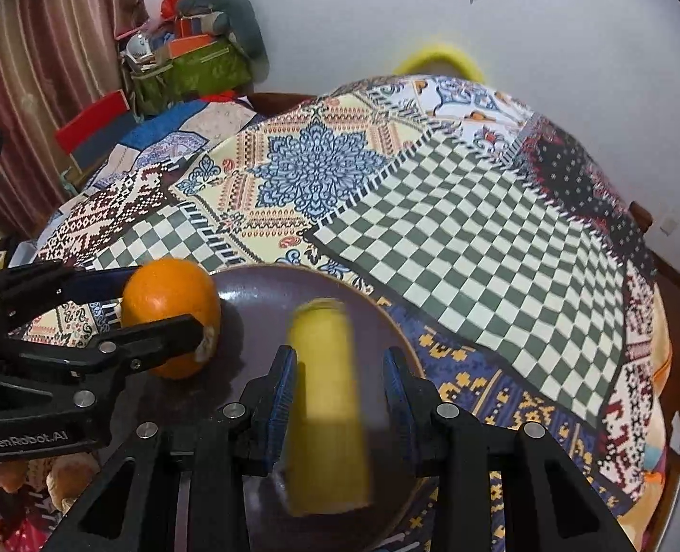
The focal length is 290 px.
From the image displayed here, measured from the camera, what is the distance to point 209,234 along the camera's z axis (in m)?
0.233

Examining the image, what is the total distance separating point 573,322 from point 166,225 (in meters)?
0.335

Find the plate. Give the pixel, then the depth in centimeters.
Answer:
(261,302), 17.9 centimeters

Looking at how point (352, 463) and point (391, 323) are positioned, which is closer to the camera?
point (352, 463)

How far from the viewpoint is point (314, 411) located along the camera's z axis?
0.382ft

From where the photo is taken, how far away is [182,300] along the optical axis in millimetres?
126

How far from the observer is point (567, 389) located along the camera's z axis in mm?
143

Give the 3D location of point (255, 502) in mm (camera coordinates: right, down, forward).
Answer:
(-42, 113, 111)

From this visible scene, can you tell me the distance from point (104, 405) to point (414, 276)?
19.3 cm

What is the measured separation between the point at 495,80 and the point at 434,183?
101.8cm

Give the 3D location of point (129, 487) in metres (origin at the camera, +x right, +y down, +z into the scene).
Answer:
(-0.054, 0.053, 0.046)

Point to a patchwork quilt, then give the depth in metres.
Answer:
(465,206), 0.238 metres

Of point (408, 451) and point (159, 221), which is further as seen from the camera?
point (159, 221)

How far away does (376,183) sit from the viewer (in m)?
0.266

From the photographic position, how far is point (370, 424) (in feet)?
0.443

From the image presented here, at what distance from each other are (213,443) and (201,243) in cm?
20.0

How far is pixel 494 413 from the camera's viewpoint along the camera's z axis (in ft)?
0.457

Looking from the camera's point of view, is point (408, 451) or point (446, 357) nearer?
point (408, 451)

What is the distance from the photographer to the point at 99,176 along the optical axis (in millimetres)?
632
